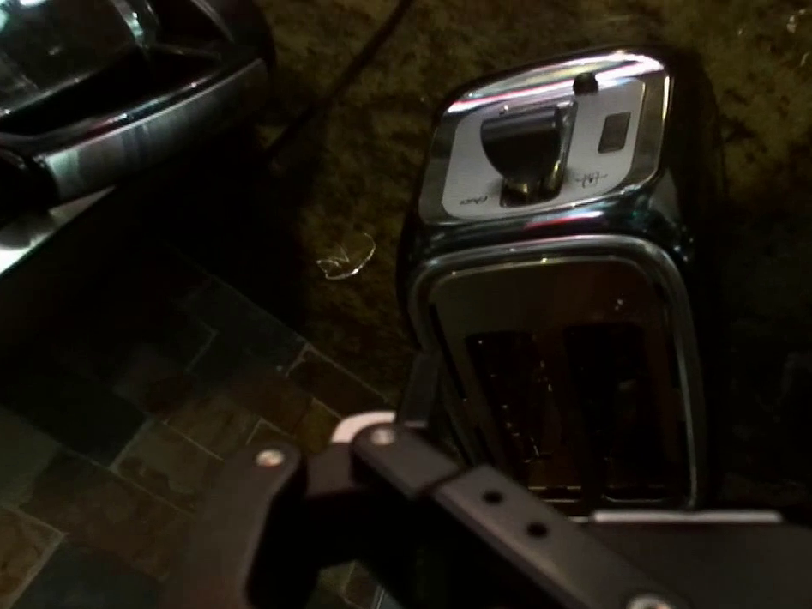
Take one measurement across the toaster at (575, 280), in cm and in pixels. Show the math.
Real size ≈ 14.4 cm
Edge pixels: (398, 280), (717, 280)
Apparent size = 717 - 398 = 319 px
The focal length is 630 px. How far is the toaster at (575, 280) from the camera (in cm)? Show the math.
Distance from the camera = focal length × real size / apparent size = 630 × 14.4 / 319 = 28.4 cm
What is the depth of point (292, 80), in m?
0.435
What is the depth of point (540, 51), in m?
0.391
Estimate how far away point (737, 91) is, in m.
0.384
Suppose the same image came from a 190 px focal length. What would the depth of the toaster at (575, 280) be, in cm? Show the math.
Distance from the camera = focal length × real size / apparent size = 190 × 14.4 / 319 = 8.6 cm
